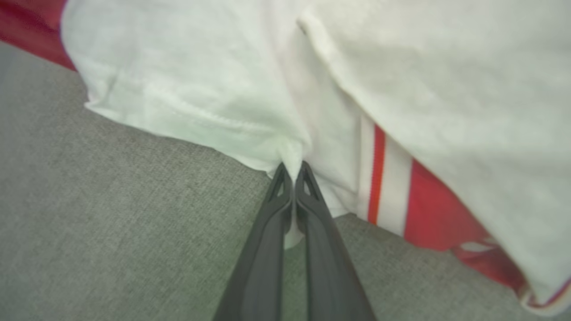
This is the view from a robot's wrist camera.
Less than 1.8 inches between the lens and the point at (x=206, y=275)? True or false? -> False.
Roughly how much farther back than the point at (x=412, y=112) is the point at (x=43, y=137)? Tell me briefly. -> Around 1.5 inches, I think.
Please tell me the depth of the point at (x=222, y=215) as seen from the camera. Answer in a sentence. -> The depth is 3.9 inches.
So how far away from us is the point at (x=376, y=173) in this picture? Answer in a sentence. -> Its depth is about 3.1 inches.
Tell me how far into the scene the point at (x=246, y=152) sits, measured from the camera. Tell me briefly. -> Roughly 3.8 inches from the viewpoint.
From the camera, how far is the point at (x=452, y=294)? Tell me briefly. -> Roughly 3.7 inches.
